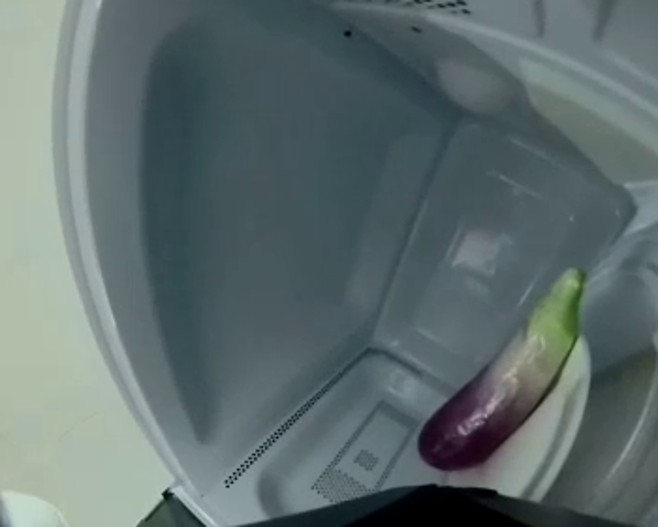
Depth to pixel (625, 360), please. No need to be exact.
0.06m.

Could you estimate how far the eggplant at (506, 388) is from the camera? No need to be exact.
0.11m.

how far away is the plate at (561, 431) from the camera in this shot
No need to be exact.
0.07m.

